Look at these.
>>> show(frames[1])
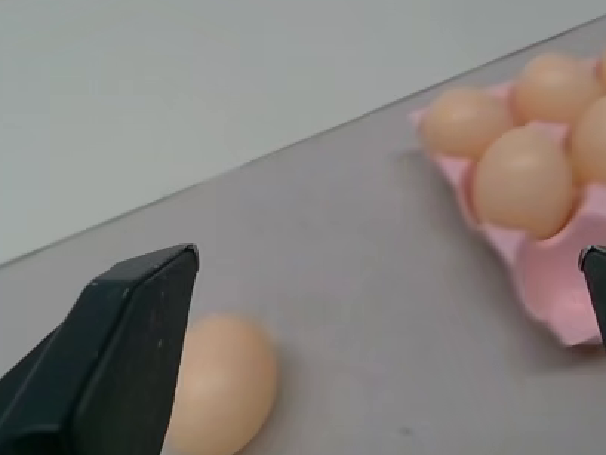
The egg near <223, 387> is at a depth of 7 in.
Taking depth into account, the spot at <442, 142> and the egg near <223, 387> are 5 in apart.
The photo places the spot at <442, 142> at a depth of 10 in.
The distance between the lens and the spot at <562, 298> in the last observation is 8 in.
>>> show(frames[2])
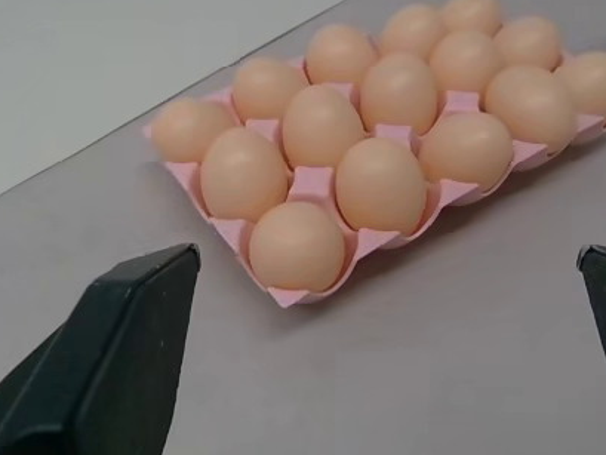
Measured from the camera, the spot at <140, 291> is 3 in away.
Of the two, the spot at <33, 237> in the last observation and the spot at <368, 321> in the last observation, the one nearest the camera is the spot at <368, 321> in the last observation.
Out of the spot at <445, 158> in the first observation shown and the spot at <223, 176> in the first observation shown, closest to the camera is the spot at <445, 158> in the first observation shown.
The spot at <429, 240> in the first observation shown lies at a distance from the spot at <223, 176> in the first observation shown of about 4 in.
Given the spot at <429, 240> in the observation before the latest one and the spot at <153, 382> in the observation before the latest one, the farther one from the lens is the spot at <429, 240> in the observation before the latest one.
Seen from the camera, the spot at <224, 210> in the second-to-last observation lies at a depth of 11 in.
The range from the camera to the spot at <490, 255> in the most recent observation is 10 in.
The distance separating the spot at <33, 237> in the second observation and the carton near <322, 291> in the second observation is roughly 6 in.
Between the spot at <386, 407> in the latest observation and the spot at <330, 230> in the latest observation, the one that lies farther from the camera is the spot at <330, 230> in the latest observation.
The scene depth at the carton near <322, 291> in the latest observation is 9 in.
